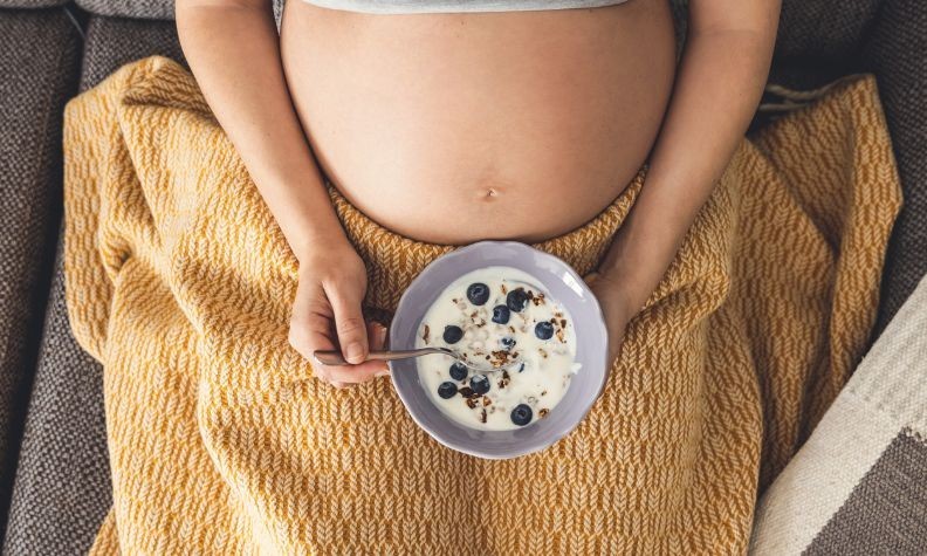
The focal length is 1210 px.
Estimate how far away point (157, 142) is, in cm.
107.8
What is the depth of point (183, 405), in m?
1.011
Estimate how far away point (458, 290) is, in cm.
91.1
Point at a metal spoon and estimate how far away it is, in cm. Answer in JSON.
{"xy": [409, 354], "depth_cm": 87.8}
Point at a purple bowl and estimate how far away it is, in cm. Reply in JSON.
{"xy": [556, 288], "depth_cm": 90.9}
